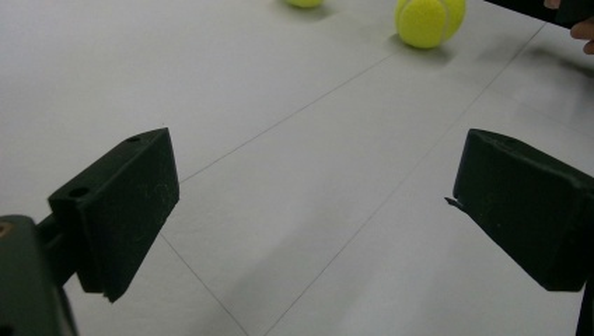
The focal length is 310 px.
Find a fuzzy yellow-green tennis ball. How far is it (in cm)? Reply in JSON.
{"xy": [427, 18], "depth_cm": 28.6}
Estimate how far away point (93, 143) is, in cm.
18.4
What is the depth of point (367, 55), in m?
0.30
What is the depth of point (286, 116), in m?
0.23
